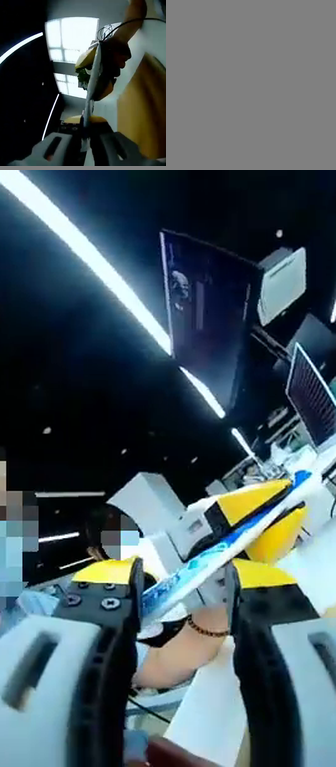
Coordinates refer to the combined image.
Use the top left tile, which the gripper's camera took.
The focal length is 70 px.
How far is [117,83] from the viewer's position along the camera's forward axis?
15.23 inches

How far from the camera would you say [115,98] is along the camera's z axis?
1.199ft

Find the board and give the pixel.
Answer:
(146, 114)

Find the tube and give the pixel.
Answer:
(91,83)

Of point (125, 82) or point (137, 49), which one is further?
point (125, 82)

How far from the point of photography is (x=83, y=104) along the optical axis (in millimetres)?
4996

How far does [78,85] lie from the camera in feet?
11.03

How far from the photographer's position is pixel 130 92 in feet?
0.61

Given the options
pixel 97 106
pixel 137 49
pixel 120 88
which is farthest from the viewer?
pixel 97 106

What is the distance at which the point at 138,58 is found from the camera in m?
0.19

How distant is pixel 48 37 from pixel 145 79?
2942 mm

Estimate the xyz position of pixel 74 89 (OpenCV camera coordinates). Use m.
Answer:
(-0.478, 0.347, 3.933)

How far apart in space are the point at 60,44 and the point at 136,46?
2.62 metres

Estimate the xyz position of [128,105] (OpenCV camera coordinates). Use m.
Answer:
(0.135, 0.066, 0.177)

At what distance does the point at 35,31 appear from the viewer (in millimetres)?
1619

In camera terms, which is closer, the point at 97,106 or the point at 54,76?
the point at 97,106

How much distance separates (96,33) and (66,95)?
389.7 cm

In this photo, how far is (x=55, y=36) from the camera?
80.92 inches

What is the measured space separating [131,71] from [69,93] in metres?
4.25
